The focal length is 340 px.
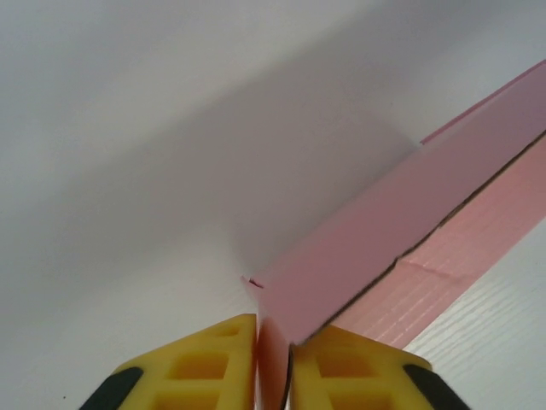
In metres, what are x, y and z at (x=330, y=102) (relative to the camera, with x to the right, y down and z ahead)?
(0.043, -0.072, 0.235)

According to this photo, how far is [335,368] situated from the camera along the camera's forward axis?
0.230 ft

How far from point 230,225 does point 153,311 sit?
75mm

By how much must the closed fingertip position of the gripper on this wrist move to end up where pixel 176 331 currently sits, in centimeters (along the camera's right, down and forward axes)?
(-6.2, 4.7, 12.2)

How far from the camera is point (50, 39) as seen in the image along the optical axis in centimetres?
23.7

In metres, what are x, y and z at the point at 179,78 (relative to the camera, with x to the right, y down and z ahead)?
(-0.064, -0.089, 0.235)

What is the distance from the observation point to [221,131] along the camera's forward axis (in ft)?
0.760

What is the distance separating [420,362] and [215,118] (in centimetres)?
20.2

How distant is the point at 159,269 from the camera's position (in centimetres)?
22.0

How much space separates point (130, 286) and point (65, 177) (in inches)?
3.43

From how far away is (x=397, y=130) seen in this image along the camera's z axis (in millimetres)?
234

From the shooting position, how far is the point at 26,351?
212mm

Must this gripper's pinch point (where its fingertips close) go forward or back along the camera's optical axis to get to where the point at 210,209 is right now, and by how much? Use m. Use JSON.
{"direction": "forward", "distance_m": 0.132}

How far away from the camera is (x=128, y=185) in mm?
226

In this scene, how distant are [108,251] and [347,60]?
0.696 feet

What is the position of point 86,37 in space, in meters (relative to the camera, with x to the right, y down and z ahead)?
(-0.131, -0.120, 0.238)

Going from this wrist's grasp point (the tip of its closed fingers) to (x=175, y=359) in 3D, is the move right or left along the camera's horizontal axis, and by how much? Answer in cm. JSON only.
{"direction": "left", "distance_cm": 2.1}

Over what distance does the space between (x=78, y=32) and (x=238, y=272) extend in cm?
20.6

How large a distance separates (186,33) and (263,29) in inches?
2.18

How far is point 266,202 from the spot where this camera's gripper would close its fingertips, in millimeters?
138

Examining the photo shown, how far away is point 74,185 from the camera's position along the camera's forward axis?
0.225 metres

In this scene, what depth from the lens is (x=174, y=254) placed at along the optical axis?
0.221 metres
